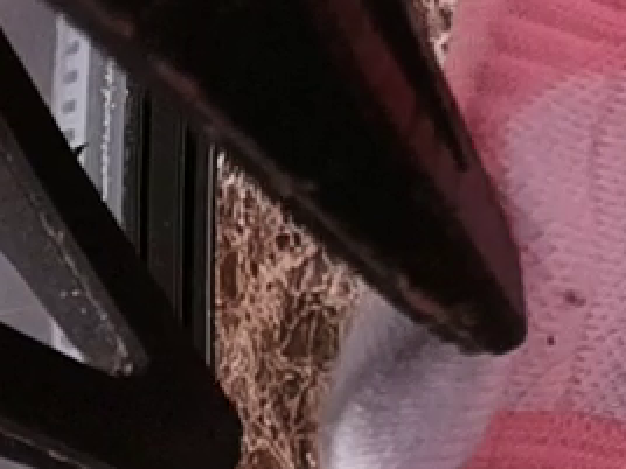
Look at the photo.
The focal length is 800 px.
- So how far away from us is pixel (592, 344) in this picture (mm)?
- Around 90 mm.
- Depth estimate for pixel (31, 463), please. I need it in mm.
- Roughly 69 mm.
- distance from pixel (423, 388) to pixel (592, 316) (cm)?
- 2.7 cm or so.
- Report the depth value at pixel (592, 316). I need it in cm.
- 9.0 cm or so.
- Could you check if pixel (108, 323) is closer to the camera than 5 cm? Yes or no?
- no
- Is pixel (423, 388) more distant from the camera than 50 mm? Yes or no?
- yes
